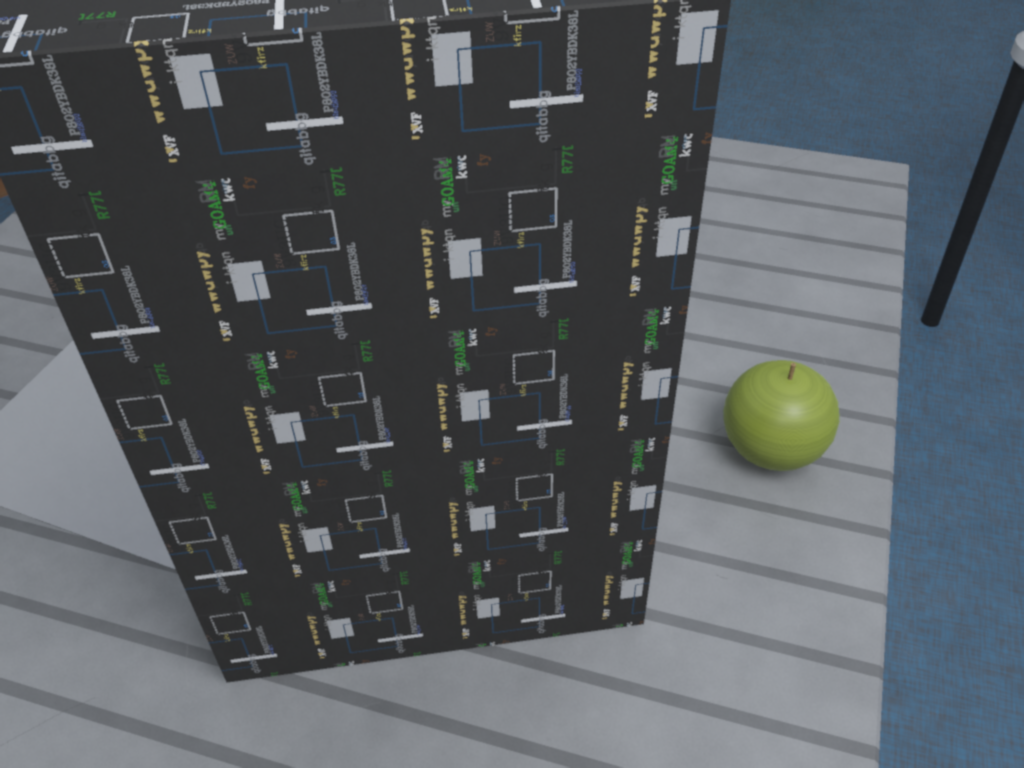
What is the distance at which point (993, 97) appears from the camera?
2028 mm

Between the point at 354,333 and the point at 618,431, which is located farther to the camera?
the point at 618,431

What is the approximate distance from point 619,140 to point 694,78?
2.7 cm

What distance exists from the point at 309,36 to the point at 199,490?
181 millimetres

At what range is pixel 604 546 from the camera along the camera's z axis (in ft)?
1.406

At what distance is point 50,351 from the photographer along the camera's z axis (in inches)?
24.56

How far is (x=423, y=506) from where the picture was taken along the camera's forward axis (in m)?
0.392

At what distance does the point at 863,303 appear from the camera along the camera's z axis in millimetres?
641

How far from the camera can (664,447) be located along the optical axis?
1.272ft

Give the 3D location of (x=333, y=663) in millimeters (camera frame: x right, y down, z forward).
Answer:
(-82, 129, 463)

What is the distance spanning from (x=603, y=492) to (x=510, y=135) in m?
0.170

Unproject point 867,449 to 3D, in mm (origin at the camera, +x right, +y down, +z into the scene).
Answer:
(197, 36, 555)

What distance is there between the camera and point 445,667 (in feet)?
1.530

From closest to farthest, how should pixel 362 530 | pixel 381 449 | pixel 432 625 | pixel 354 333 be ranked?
pixel 354 333 → pixel 381 449 → pixel 362 530 → pixel 432 625

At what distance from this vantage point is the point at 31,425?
0.579 m

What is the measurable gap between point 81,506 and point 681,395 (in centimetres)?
33.8

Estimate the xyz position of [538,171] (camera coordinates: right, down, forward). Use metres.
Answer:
(0.008, -0.062, 0.291)

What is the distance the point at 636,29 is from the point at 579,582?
0.841 feet

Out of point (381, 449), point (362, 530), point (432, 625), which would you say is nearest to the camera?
point (381, 449)

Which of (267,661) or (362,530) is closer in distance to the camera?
(362,530)

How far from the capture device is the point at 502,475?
385 millimetres

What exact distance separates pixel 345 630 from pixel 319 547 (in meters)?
0.063
